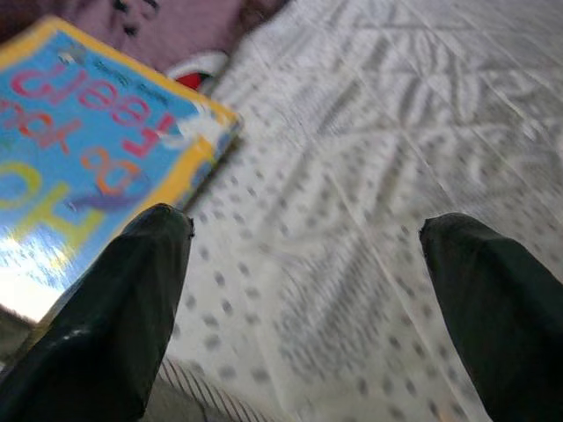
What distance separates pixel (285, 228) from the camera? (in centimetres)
25.5 centimetres.
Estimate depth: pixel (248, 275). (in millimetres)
227 millimetres.
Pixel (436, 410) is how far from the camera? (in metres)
0.204 metres.
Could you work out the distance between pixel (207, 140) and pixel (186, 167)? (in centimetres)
3.0 centimetres.
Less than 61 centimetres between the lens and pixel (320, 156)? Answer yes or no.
Yes.
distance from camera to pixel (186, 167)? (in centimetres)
24.9 centimetres.
